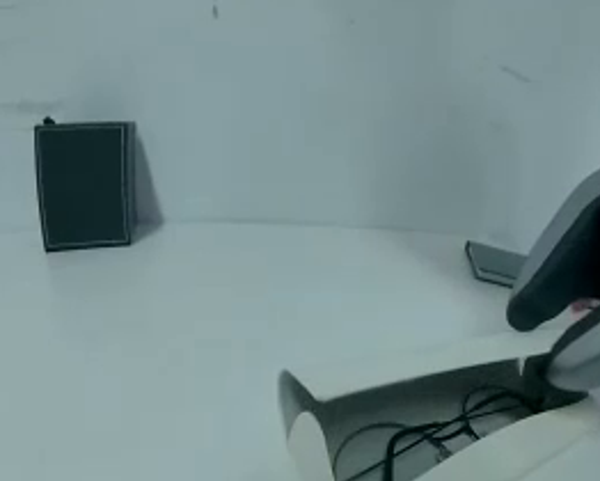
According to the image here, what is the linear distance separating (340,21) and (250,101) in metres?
0.156

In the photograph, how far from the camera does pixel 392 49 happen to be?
476 mm

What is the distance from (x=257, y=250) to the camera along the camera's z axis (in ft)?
1.246

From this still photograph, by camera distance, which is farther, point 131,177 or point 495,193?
point 495,193

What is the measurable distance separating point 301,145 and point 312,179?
0.158ft

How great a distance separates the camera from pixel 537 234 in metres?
0.655

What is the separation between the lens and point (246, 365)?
0.192 metres

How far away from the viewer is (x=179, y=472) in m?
0.121

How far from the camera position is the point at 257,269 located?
13.00 inches

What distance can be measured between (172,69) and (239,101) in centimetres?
8.6

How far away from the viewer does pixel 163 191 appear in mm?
450

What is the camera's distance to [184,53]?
41.7cm

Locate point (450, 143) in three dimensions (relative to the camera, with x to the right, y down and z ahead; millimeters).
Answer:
(232, -169, 539)

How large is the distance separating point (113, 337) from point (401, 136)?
45.7 cm

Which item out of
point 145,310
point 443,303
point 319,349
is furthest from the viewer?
point 443,303

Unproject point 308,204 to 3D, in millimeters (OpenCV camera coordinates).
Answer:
(10, -50, 505)

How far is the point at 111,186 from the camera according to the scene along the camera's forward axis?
34.4 centimetres

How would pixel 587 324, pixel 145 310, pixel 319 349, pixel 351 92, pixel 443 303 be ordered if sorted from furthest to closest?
pixel 351 92 → pixel 443 303 → pixel 145 310 → pixel 319 349 → pixel 587 324

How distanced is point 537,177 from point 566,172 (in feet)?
0.348

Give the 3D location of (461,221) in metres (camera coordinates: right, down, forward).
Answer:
(0.284, -0.046, 0.587)

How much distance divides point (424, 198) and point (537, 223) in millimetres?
315

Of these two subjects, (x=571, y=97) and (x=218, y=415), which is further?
(x=571, y=97)

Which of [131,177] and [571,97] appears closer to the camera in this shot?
[131,177]
